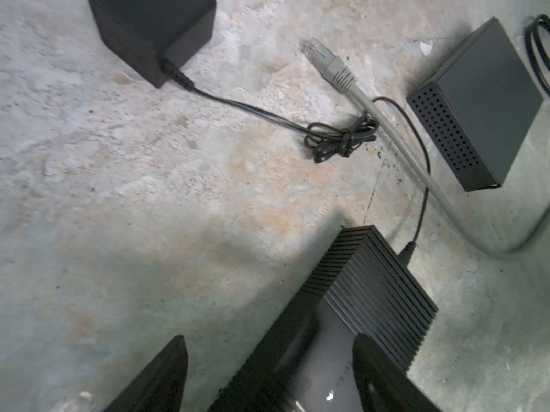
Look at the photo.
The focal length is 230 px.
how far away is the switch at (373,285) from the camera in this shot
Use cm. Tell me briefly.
The switch at (373,285) sits about 12.4 centimeters away.

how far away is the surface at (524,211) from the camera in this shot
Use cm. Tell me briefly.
The surface at (524,211) sits about 25.3 centimeters away.

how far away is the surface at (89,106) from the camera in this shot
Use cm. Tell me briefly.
The surface at (89,106) sits about 11.2 centimeters away.

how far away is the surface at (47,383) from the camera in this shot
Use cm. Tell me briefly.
The surface at (47,383) sits about 8.8 centimeters away.

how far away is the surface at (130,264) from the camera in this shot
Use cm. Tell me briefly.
The surface at (130,264) sits about 10.6 centimeters away.

